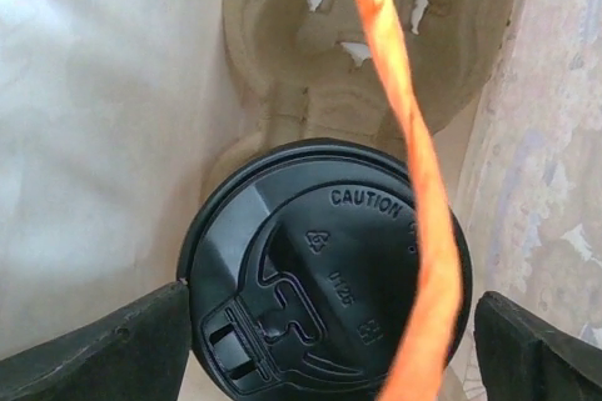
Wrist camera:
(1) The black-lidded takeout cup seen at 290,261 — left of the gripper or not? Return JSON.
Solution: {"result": true}
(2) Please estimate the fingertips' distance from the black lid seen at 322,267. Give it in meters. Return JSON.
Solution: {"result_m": 0.011}
